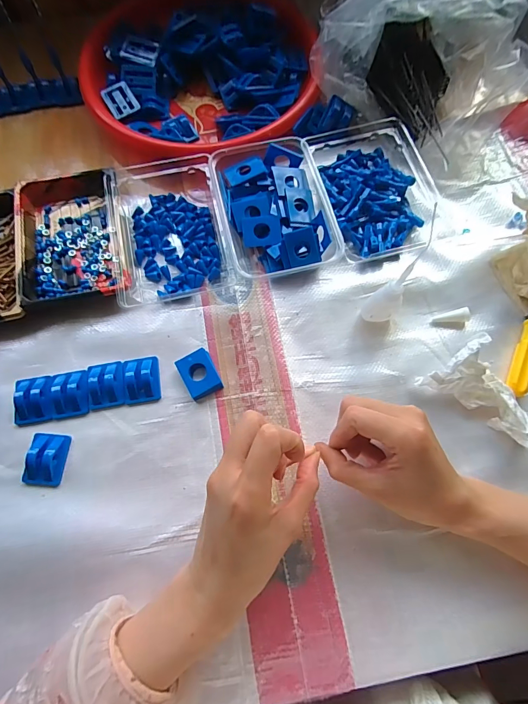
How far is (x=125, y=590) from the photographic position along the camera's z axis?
299mm

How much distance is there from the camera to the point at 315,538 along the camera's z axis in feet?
1.035

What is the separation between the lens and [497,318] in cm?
38.2

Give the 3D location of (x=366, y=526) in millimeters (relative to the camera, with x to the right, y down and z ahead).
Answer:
(89, 152, 321)

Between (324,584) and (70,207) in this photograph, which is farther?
(70,207)

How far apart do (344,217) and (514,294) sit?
0.196 metres

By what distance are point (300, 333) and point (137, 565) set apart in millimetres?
254

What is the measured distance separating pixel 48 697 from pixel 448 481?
29.8cm

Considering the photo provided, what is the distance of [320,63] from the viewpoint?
1.487ft

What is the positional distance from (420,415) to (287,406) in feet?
0.399

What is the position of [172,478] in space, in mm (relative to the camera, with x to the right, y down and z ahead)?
(-83, 116, 337)

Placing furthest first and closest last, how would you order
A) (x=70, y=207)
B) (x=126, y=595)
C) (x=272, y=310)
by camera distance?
(x=70, y=207) > (x=272, y=310) > (x=126, y=595)

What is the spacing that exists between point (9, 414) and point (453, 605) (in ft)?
1.405

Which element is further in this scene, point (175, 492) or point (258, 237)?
point (258, 237)

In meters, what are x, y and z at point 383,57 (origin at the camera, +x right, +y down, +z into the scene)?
(0.146, -0.358, 0.450)

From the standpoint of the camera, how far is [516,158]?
455mm

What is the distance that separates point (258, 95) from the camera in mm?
457

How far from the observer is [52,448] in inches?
13.10

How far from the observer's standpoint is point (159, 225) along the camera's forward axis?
42.0 centimetres

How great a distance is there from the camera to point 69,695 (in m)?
0.223

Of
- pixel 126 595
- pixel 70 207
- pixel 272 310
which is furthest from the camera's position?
pixel 70 207

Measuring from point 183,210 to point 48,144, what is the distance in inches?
8.72

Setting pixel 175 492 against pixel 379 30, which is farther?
pixel 379 30
